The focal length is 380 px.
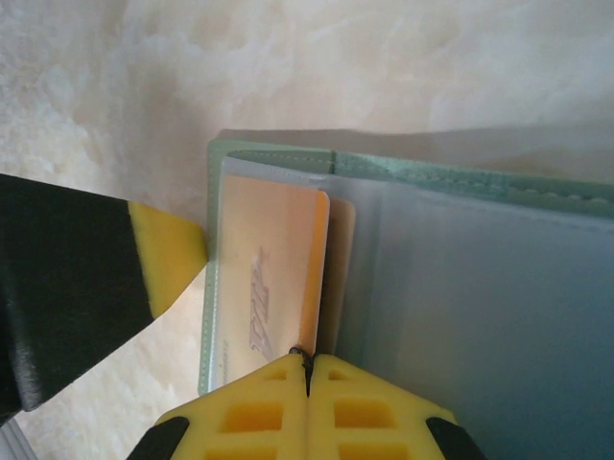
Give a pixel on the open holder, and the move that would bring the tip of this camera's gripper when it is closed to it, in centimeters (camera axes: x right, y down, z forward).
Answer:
(460, 287), offset (3.3, -2.4, -1.2)

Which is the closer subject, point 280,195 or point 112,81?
point 280,195

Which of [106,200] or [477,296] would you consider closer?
[477,296]

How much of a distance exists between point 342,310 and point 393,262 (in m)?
0.021

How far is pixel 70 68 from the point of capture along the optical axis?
0.732 feet

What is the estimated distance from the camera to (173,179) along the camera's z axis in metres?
0.159

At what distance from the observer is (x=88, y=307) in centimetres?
9.9

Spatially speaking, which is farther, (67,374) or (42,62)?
(42,62)

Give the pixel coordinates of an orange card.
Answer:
(273, 278)

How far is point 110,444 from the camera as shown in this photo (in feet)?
0.755

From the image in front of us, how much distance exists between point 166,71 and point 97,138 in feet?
0.253

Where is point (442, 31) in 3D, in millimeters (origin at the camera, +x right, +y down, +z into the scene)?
(30, -45, 83)

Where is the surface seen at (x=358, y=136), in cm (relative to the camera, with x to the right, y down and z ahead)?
(1.3, -2.6, 9.9)

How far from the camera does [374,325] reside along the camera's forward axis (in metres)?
0.096

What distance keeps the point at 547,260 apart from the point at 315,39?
8.1 cm

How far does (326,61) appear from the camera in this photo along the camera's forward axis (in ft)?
0.341

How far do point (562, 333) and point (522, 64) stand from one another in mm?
52

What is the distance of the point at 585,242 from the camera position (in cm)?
6.7

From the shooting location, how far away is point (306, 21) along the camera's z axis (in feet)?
0.351
